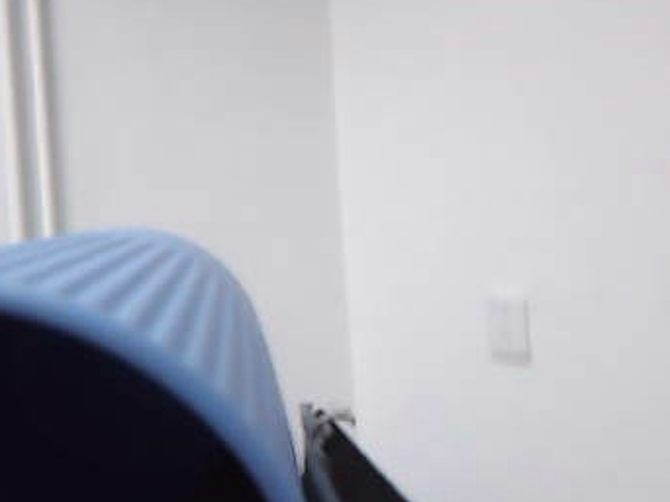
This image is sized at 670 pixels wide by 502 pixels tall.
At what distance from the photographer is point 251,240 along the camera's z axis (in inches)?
57.37

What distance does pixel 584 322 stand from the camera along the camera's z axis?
1133 mm

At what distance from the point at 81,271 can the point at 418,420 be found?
4.348 feet

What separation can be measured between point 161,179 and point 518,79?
0.567 metres

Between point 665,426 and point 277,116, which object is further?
point 277,116

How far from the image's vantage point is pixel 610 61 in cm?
107.1

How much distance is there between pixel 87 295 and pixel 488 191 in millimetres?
1167

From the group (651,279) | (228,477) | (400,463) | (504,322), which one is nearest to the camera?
(228,477)

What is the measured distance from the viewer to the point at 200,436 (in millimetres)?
192

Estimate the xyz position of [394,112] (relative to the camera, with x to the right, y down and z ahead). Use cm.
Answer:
(9.3, -21.6, 138.4)

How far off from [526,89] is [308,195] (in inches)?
17.69

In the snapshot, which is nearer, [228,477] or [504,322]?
[228,477]

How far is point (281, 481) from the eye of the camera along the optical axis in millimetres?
93

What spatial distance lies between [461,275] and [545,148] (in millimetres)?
239

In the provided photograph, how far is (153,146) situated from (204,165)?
87 millimetres

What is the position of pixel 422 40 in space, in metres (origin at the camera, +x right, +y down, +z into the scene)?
(0.129, -0.313, 1.324)

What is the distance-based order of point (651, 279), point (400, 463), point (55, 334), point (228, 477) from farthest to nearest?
1. point (400, 463)
2. point (651, 279)
3. point (55, 334)
4. point (228, 477)

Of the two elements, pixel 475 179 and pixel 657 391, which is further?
pixel 475 179

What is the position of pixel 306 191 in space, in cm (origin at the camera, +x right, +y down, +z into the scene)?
(-4.8, -10.1, 149.0)

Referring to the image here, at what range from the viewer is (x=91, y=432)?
0.193m

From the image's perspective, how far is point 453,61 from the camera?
4.183 feet

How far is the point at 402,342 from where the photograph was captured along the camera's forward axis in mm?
1424

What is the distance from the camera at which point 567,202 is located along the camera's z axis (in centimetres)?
113.7
